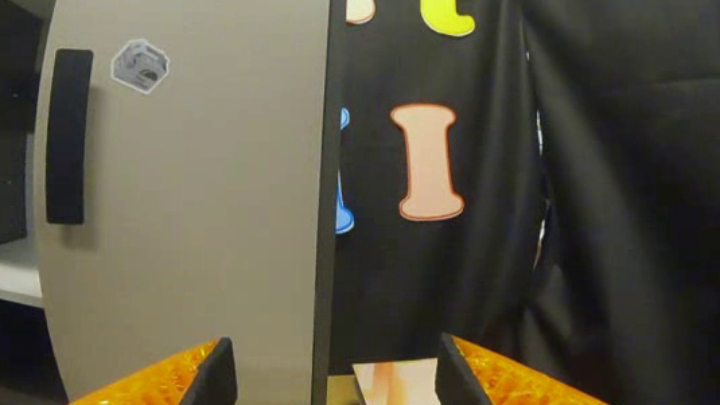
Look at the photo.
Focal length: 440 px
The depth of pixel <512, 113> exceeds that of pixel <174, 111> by 752 mm.
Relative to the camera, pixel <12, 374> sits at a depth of 429 mm.
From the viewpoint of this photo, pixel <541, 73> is 1036 mm away.
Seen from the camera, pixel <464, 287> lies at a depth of 1041 mm.
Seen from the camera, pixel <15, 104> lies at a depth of 519 mm.
